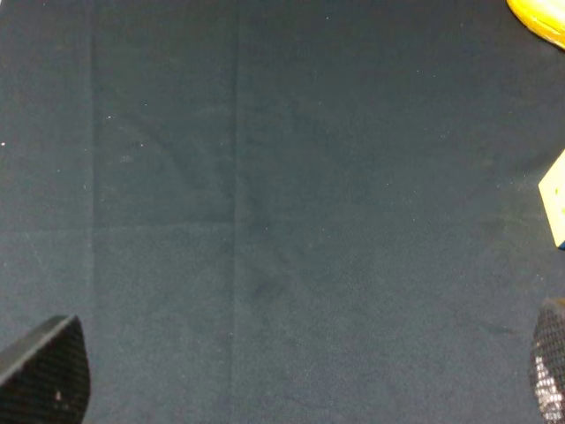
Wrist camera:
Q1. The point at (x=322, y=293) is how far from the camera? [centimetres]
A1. about 36.8 centimetres

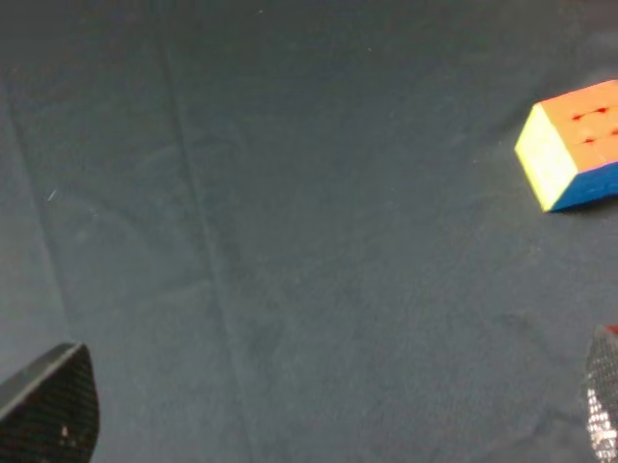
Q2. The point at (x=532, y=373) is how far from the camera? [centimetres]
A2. about 36.5 centimetres

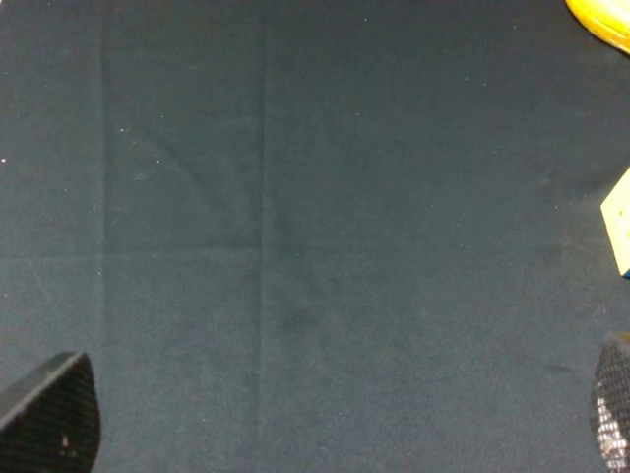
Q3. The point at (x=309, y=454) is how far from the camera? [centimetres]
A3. about 32.9 centimetres

